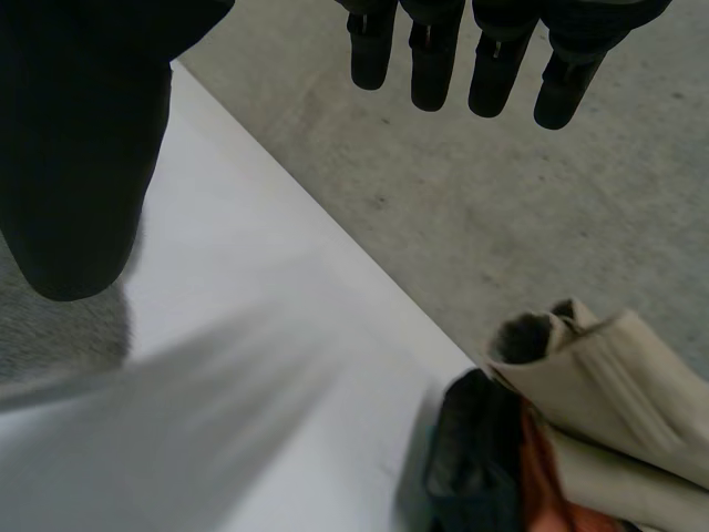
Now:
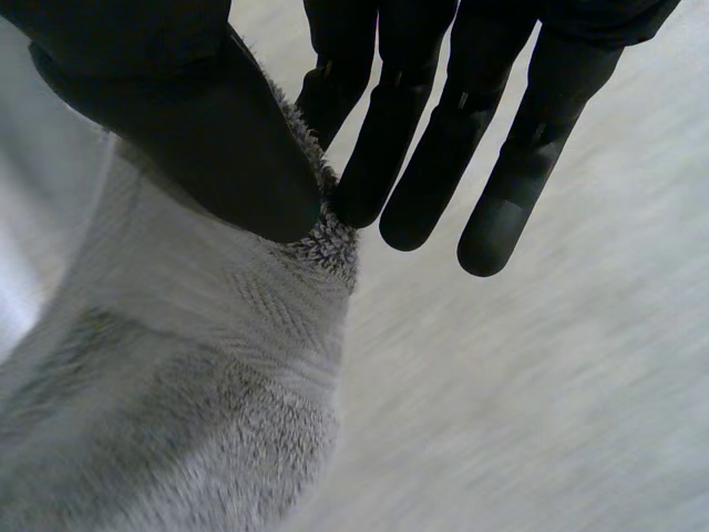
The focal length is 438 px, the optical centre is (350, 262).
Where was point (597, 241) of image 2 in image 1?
out of view
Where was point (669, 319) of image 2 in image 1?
out of view
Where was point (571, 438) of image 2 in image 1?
out of view
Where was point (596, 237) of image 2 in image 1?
out of view
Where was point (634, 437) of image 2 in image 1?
out of view
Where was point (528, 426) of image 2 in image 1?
out of view
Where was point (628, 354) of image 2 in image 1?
out of view
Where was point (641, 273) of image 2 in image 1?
out of view
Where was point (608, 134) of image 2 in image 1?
out of view
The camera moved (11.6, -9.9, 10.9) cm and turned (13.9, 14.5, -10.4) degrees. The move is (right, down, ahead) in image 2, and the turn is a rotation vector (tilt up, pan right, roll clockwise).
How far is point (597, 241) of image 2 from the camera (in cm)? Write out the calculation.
In image 1: out of view, so can't triangulate
Depth ≈ 56.7 cm
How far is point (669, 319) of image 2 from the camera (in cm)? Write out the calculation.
In image 1: out of view, so can't triangulate
Depth ≈ 55.3 cm
